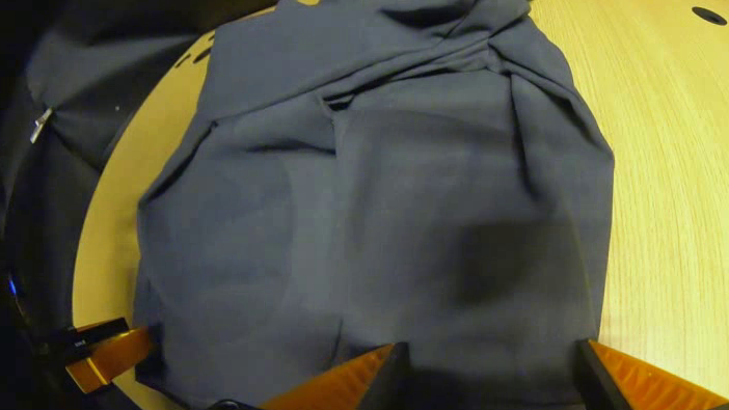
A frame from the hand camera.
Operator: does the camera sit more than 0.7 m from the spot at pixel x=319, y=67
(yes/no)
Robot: no
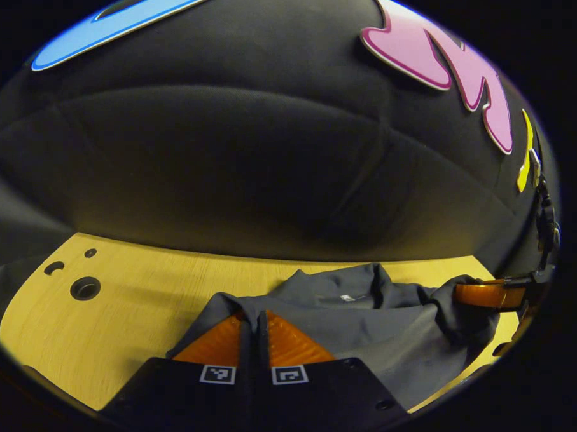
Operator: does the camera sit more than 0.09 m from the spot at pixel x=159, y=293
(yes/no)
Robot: yes
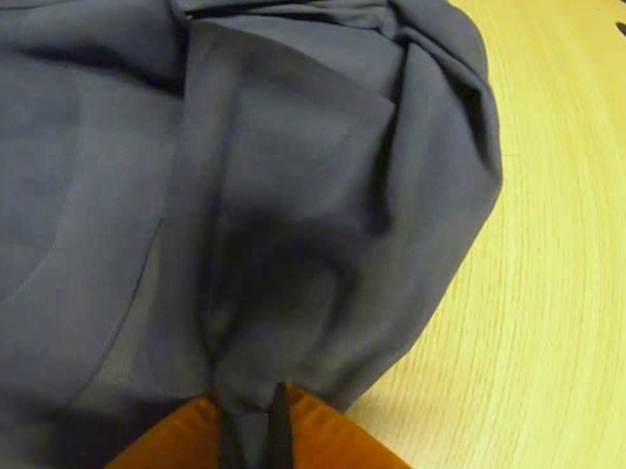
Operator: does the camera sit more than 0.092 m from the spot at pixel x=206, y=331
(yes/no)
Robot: yes
